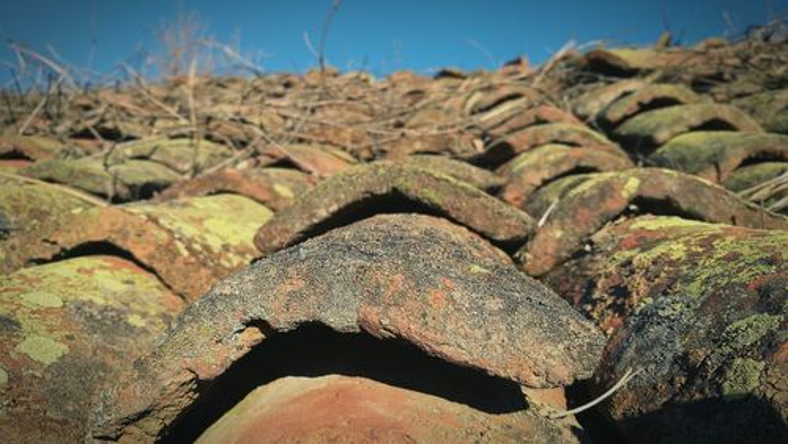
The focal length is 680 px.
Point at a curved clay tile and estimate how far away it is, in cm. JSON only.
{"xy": [391, 197], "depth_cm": 41.7}
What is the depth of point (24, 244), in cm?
42.7
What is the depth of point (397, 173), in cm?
40.9
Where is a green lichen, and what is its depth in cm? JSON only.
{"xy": [210, 222], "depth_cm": 49.0}
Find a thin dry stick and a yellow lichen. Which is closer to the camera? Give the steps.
Thin dry stick: pixel (193, 115), depth ≈ 89.6 cm
Yellow lichen: pixel (41, 348), depth ≈ 34.3 cm
Compare the depths: 34.3 < 89.6
Answer: yellow lichen
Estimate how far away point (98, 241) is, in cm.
42.5
